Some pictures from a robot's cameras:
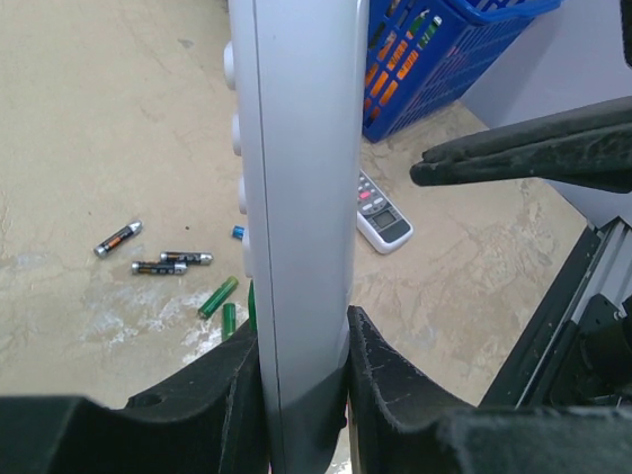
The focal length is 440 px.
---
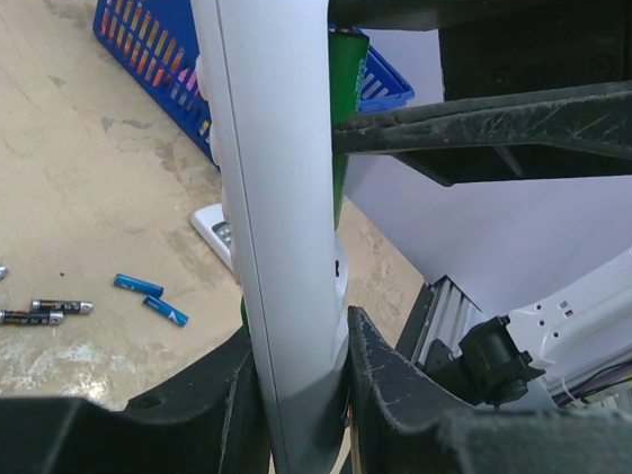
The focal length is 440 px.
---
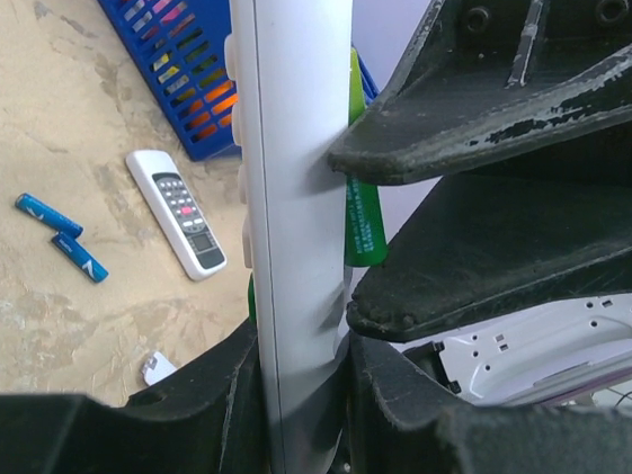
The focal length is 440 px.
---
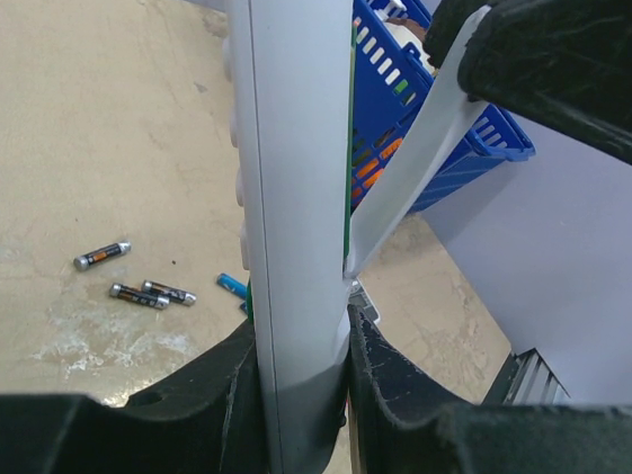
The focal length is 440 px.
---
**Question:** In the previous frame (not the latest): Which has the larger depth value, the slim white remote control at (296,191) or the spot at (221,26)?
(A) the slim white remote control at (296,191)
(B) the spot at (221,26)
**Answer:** B

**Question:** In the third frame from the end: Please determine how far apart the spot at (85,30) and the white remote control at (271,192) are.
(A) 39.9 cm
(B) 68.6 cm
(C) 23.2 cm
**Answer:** B

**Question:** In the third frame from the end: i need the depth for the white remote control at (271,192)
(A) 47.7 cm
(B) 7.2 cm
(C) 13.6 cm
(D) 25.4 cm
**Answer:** B

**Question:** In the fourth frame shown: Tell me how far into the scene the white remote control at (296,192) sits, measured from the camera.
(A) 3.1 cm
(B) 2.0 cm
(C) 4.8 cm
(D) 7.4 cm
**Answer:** D

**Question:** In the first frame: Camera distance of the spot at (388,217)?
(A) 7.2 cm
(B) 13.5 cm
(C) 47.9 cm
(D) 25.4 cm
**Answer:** C

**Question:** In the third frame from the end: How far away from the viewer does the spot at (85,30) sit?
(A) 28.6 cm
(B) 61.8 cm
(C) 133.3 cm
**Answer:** B

